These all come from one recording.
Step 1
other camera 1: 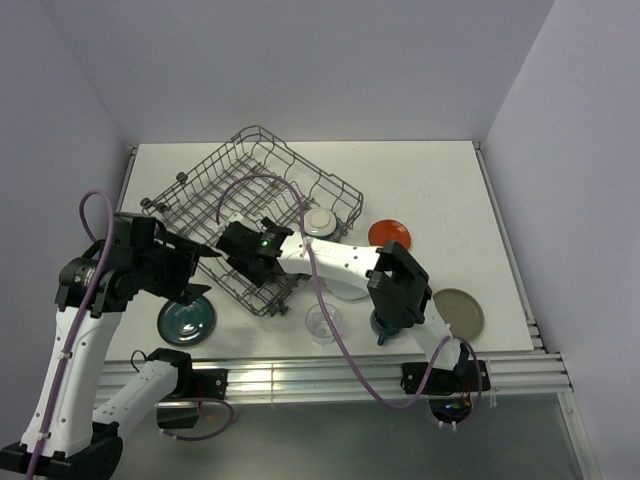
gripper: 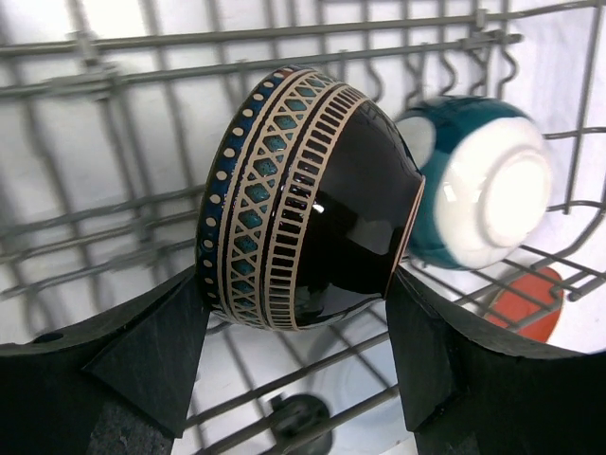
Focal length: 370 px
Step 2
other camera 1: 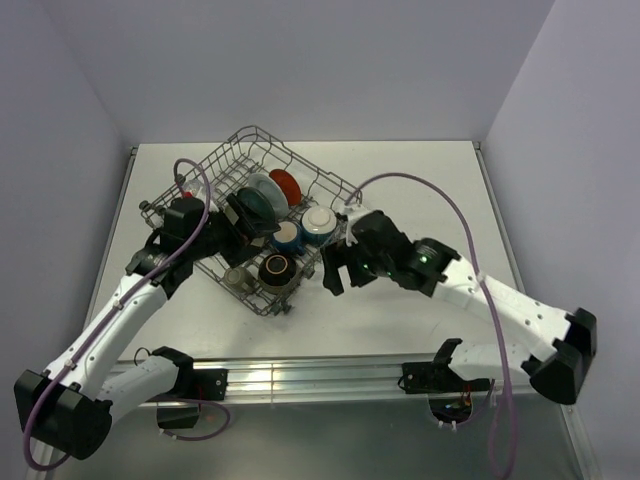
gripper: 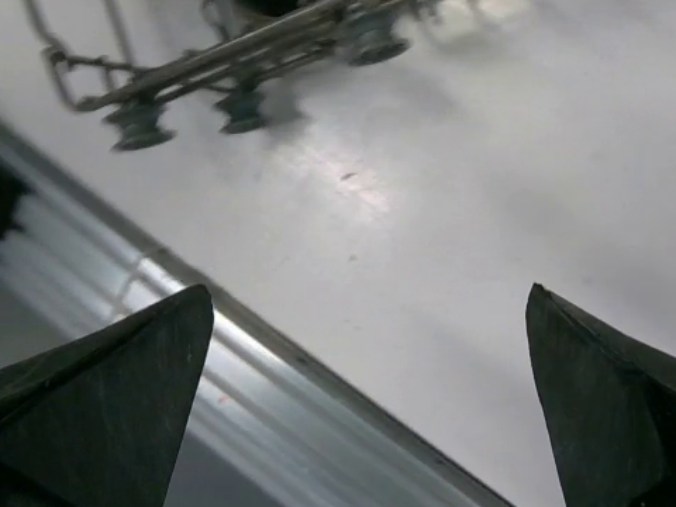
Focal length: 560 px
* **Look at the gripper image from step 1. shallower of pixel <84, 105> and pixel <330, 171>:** Pixel <330, 171>.
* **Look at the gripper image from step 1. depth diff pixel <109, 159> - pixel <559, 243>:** -0.200 m.
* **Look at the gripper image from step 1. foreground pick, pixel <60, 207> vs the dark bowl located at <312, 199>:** The dark bowl located at <312, 199>.
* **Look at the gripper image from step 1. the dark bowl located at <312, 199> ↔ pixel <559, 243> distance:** 0.369 m.
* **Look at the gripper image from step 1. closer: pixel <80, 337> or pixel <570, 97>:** Pixel <80, 337>.
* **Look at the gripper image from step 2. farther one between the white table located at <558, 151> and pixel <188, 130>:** Pixel <188, 130>.
